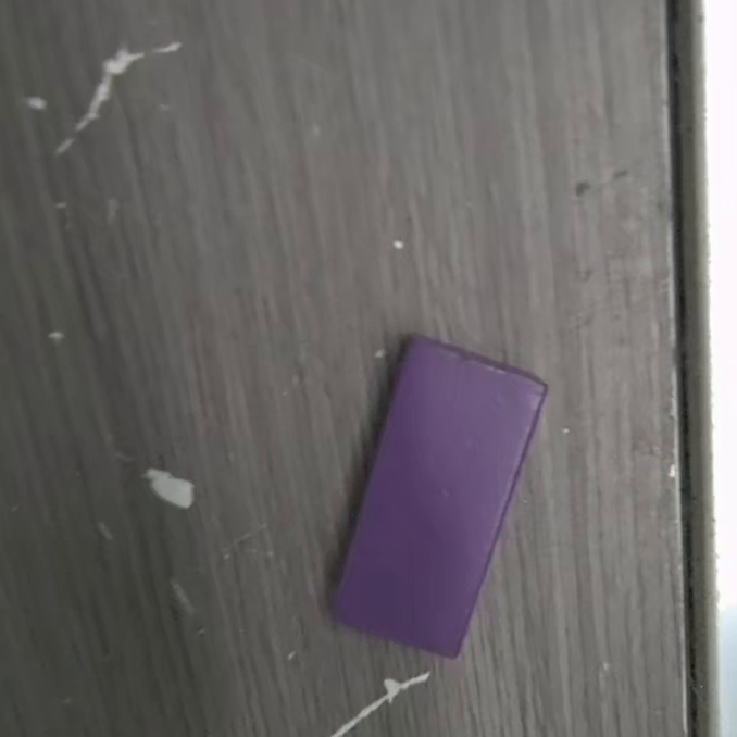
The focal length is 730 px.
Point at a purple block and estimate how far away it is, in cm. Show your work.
Position in the image: (464, 407)
Endpoints: (393, 641), (479, 358)
Size in the image = sqrt((479 - 393)^2 + (641 - 358)^2) = 296 px
True size: about 6.0 cm
Depth = focal length * true size / size in the image = 730 * 6.0 / 296 = 14.8 cm
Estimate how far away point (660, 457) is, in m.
0.166
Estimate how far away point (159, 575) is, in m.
0.170
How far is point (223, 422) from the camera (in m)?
0.162
